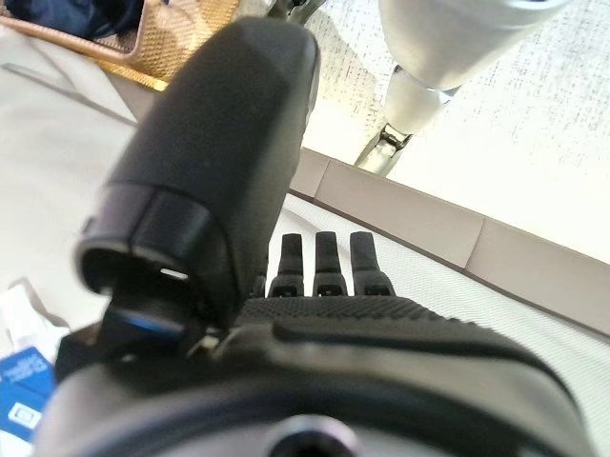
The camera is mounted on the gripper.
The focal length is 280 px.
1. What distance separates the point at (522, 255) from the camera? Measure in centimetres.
37.3
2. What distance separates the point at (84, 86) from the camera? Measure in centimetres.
50.6
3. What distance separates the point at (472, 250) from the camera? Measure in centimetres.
37.9
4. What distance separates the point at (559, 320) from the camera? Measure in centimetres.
34.7
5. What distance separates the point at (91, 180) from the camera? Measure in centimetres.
39.9
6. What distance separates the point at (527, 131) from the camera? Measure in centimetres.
52.8
